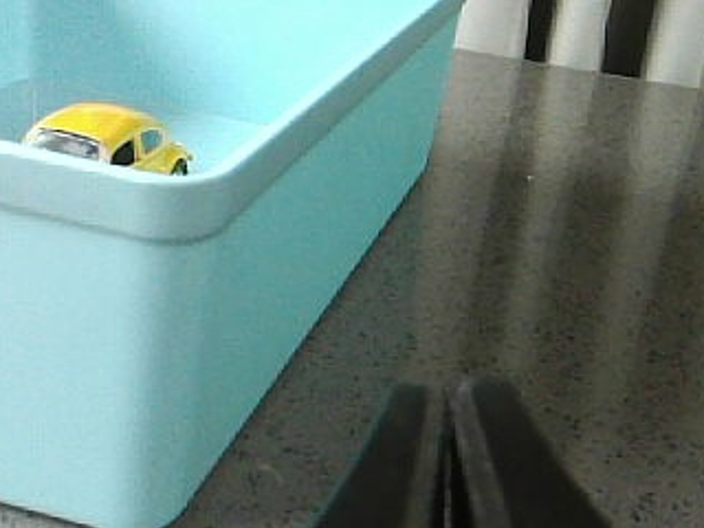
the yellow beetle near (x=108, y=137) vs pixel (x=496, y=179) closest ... the yellow beetle near (x=108, y=137)
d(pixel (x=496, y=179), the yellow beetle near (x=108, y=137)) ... 211 mm
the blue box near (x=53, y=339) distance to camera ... 256 mm
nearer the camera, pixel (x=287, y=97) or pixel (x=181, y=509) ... pixel (x=181, y=509)
